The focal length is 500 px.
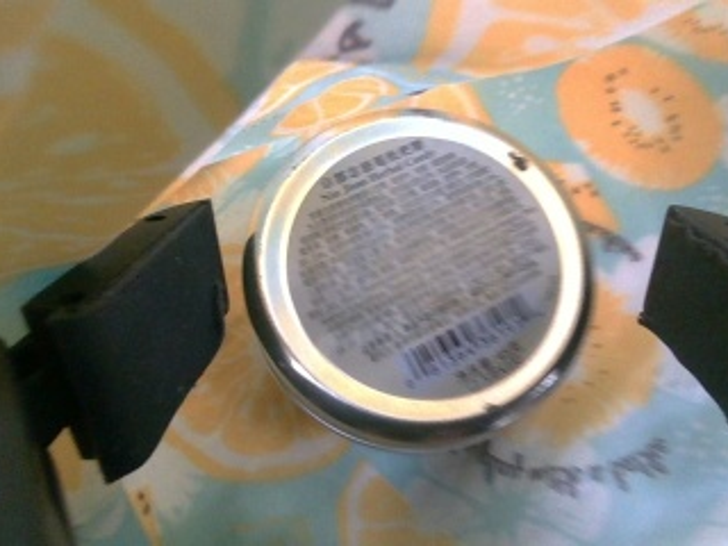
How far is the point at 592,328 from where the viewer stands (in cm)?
11.3

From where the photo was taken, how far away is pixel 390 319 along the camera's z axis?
0.300 feet

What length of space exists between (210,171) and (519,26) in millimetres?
98

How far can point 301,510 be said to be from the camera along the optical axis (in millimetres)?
100

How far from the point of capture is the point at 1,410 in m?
0.055

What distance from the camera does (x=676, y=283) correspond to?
0.079 m

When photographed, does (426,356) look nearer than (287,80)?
Yes

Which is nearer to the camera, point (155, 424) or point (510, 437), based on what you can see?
point (155, 424)

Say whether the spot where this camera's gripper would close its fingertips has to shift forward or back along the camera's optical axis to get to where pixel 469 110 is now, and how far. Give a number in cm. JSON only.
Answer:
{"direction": "forward", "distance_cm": 2.6}

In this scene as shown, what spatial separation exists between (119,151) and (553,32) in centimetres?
12.5

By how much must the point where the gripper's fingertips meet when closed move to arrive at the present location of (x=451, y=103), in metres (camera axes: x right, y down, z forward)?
(0.011, -0.042, 0.027)

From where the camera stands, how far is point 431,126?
10.6cm

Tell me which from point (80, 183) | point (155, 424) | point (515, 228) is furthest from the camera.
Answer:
point (80, 183)

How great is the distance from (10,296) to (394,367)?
0.251 ft

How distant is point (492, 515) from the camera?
10.1 centimetres

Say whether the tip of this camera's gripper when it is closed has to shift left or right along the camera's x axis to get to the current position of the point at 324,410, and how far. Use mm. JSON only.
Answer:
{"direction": "left", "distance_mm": 20}

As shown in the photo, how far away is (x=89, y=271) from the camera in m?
0.073

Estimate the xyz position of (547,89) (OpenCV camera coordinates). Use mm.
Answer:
(52, -52, 136)

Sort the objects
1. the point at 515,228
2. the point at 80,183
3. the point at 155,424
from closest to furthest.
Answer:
the point at 155,424
the point at 515,228
the point at 80,183

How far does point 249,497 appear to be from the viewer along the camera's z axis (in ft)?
0.332

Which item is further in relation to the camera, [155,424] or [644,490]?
[644,490]

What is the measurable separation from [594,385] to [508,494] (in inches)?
1.24

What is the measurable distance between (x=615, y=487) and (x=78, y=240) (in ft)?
0.425

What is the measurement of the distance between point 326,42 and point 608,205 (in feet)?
0.295

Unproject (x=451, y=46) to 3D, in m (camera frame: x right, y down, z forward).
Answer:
(0.025, -0.065, 0.140)

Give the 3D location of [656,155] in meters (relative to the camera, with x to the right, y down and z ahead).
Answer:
(0.080, -0.032, 0.129)

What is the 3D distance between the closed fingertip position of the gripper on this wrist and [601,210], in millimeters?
52
